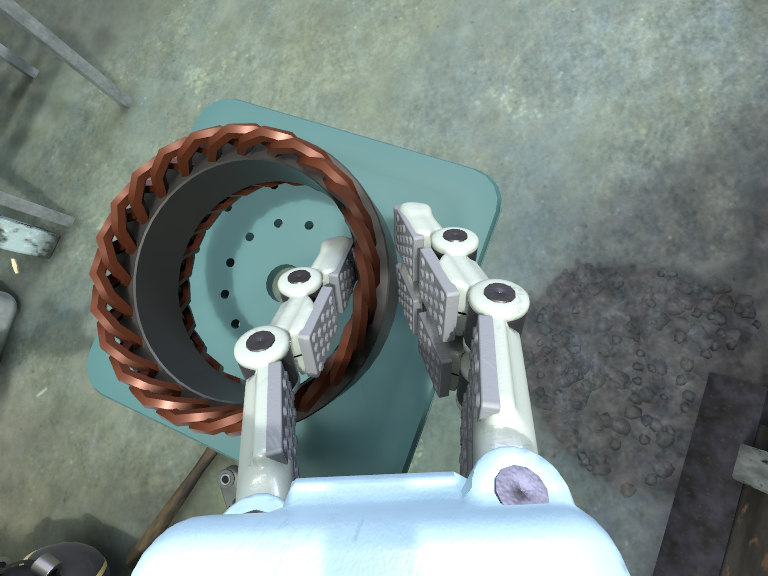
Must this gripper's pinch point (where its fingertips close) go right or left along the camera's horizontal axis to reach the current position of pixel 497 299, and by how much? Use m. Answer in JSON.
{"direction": "right", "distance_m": 0.030}

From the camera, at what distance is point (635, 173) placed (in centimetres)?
71.8

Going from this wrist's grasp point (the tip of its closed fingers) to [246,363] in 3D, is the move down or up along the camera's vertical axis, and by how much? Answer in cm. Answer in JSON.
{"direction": "down", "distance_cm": 2.9}

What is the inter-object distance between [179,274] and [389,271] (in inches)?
4.55

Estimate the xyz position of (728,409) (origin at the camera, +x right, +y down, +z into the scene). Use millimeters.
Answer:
(577, 203, 617)

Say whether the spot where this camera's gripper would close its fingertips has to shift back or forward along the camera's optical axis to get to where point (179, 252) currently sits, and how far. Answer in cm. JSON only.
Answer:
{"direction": "forward", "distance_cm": 3.3}

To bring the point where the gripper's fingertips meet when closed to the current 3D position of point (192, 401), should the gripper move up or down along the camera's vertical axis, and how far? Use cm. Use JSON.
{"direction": "down", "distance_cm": 5.3}

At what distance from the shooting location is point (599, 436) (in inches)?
25.76

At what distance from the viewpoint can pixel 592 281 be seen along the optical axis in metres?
0.697

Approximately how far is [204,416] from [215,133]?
10.6cm

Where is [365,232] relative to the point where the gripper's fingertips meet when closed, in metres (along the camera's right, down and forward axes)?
(-0.003, -0.010, -0.020)

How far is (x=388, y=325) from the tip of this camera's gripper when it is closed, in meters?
0.025

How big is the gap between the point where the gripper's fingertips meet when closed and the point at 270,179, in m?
0.071

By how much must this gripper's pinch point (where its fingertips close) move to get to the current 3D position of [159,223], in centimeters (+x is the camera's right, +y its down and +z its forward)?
(-9.5, -1.9, 1.6)

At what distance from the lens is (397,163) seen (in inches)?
10.32

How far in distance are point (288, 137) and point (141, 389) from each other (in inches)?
4.31

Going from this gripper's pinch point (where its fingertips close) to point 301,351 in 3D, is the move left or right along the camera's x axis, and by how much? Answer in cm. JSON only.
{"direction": "left", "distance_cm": 2.1}

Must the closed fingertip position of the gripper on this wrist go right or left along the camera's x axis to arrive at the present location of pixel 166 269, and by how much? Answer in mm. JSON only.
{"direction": "left", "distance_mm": 99}

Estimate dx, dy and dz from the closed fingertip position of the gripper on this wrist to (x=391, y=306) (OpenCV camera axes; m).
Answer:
(0.006, 0.016, 0.001)

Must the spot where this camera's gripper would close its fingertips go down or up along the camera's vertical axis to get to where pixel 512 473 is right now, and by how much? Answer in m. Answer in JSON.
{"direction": "down", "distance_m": 0.038}
